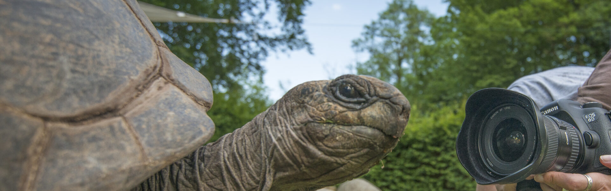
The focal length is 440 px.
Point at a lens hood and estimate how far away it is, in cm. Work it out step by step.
Pixel: (474, 135)
Endpoints: (490, 183), (496, 88)
Size in the image = sqrt((496 - 490)**2 + (183 - 88)**2) = 95 px
Actual size ~ 11.1 cm
Distance from the camera = focal length * actual size / size in the image = 440 * 11.1 / 95 = 51.4 cm
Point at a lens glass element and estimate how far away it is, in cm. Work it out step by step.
Pixel: (509, 139)
Endpoints: (506, 161), (512, 117)
Size in the image = sqrt((512 - 506)**2 + (161 - 117)**2) = 44 px
Actual size ~ 4.8 cm
Distance from the camera = focal length * actual size / size in the image = 440 * 4.8 / 44 = 48.0 cm
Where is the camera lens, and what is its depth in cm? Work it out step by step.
Pixel: (514, 138)
Endpoints: (460, 131), (582, 149)
Size in the image = sqrt((582 - 460)**2 + (149 - 131)**2) = 123 px
Actual size ~ 13.4 cm
Distance from the camera = focal length * actual size / size in the image = 440 * 13.4 / 123 = 47.9 cm
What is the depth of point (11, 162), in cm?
31.0
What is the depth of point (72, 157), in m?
0.320
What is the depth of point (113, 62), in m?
0.354
